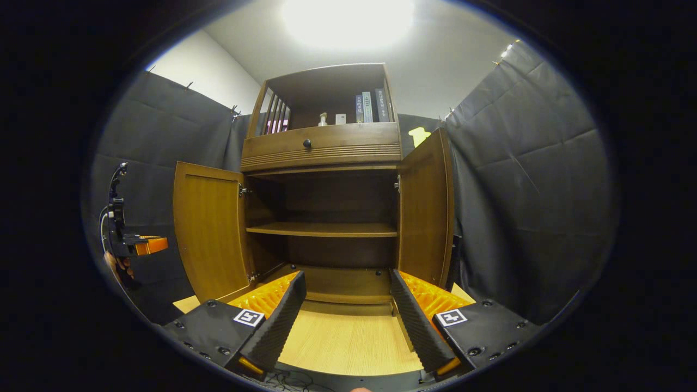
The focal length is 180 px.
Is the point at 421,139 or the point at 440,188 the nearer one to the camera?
the point at 440,188

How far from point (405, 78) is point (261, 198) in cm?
180.4

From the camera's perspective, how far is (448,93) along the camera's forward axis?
4.063ft

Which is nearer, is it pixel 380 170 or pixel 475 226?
pixel 380 170

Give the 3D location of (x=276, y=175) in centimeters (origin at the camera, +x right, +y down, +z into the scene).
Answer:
(-26.0, -9.7, 57.7)

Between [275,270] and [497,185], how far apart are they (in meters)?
1.247

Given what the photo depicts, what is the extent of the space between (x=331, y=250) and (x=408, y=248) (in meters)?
0.555

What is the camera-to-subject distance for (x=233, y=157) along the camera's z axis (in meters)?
1.034

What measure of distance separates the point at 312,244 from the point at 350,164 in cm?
57.5

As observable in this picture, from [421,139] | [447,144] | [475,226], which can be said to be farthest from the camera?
[421,139]

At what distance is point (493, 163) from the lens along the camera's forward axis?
0.708 metres

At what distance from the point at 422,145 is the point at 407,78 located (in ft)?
5.629

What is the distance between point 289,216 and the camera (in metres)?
0.858

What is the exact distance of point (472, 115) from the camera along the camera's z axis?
0.827 metres

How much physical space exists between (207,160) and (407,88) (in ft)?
6.130

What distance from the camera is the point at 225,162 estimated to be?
40.41 inches

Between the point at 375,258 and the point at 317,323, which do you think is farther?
the point at 375,258

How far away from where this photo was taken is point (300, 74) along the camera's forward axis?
61.2cm

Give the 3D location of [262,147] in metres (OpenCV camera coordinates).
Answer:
(-0.307, -0.207, 0.536)

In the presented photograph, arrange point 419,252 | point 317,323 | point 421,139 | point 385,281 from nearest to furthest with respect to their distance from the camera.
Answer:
point 419,252, point 317,323, point 385,281, point 421,139

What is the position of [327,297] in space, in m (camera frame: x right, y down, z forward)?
(-0.084, 0.406, 0.547)

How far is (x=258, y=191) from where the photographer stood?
64.5cm

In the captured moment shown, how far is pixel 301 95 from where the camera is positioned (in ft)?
2.583
